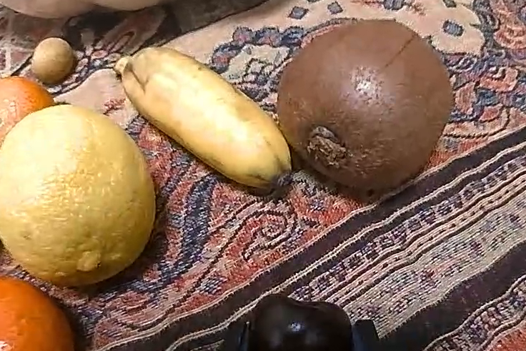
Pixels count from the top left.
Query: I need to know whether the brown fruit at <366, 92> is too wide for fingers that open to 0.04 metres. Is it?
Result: Yep
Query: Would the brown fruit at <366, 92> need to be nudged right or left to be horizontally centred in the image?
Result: left
